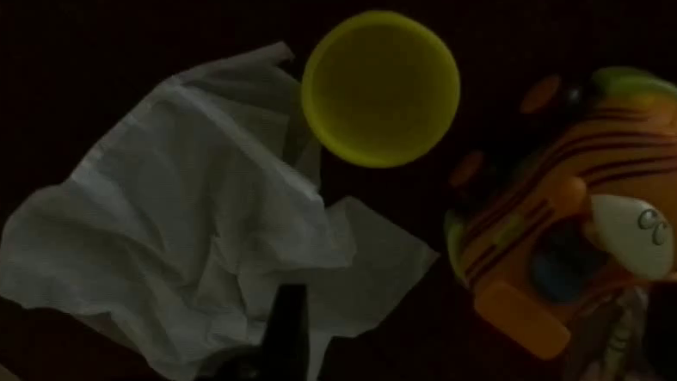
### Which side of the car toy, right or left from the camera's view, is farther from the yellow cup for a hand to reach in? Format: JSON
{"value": "right"}

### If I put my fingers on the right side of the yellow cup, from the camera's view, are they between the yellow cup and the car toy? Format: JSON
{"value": "yes"}

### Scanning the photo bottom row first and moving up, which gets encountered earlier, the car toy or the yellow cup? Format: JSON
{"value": "the car toy"}

